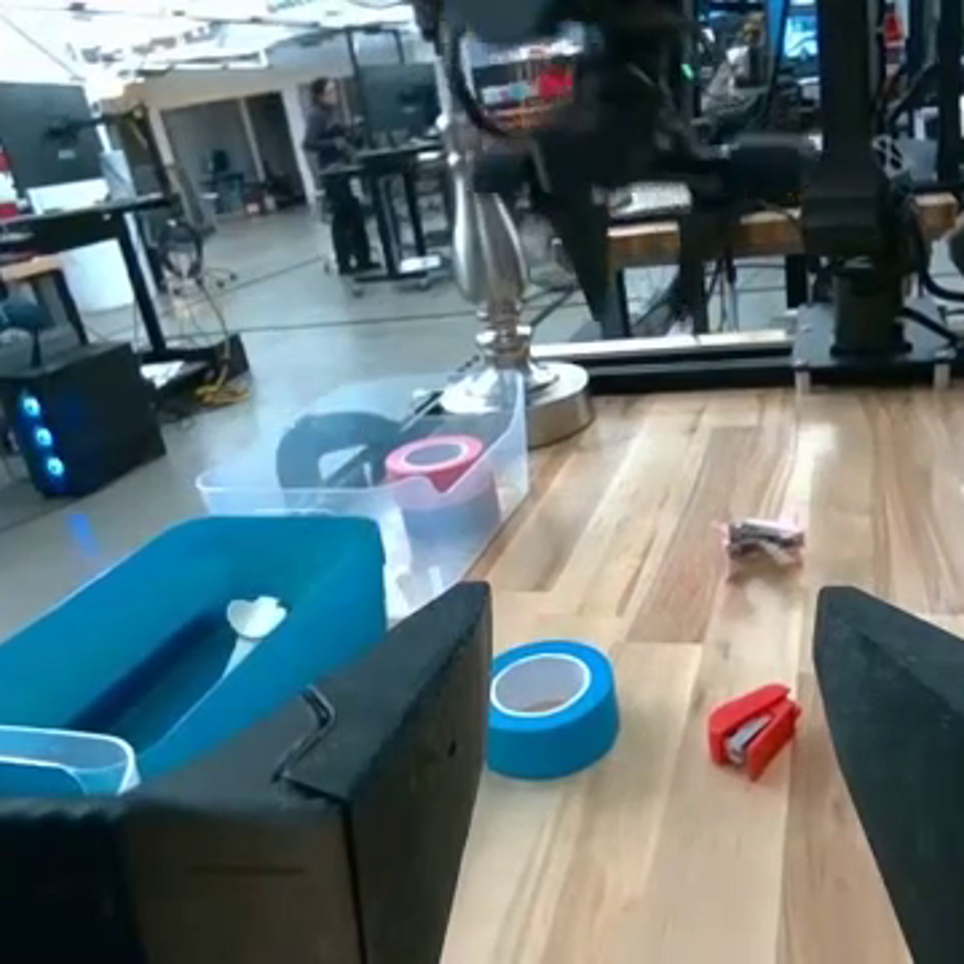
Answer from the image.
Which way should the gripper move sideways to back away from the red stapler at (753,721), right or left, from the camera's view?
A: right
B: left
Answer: B: left
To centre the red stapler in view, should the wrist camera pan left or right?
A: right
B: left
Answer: A: right
